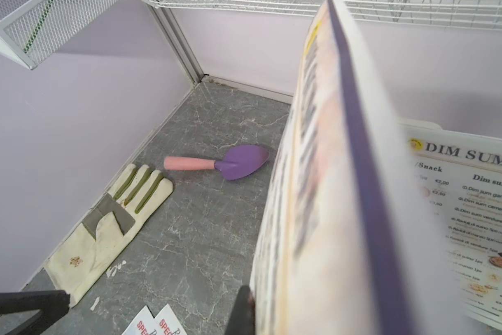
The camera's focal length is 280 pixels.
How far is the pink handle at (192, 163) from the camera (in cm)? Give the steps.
Real size ≈ 10.1 cm
Edge pixels: (164, 163), (214, 163)
Size in pixels = 214 - 164 = 50 px
Distance = focal length * real size / size in pixels = 280 * 10.1 / 50 = 56.6 cm
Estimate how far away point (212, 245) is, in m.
0.453
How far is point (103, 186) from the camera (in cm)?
63.5
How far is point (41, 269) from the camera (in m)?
0.541
